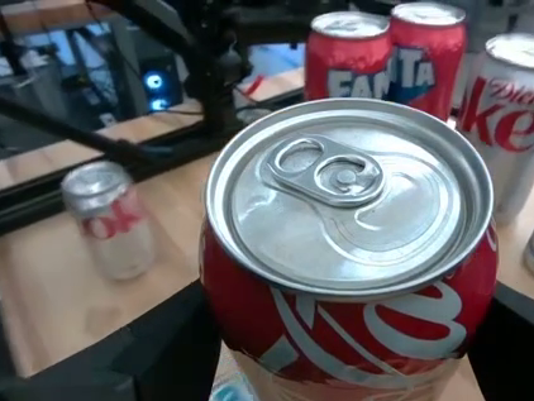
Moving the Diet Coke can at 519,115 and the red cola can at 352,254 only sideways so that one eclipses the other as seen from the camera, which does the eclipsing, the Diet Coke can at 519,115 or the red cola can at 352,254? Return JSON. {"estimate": "the red cola can"}
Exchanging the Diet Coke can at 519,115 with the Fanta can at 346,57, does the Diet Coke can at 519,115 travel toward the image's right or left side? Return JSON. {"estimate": "left"}
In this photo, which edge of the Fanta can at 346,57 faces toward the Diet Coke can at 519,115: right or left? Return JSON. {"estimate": "right"}
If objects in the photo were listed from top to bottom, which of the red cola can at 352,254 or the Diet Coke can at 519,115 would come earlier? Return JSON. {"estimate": "the Diet Coke can"}
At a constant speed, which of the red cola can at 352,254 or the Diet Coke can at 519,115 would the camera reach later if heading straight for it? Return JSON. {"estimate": "the Diet Coke can"}
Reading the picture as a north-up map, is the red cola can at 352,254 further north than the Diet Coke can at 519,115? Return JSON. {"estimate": "no"}
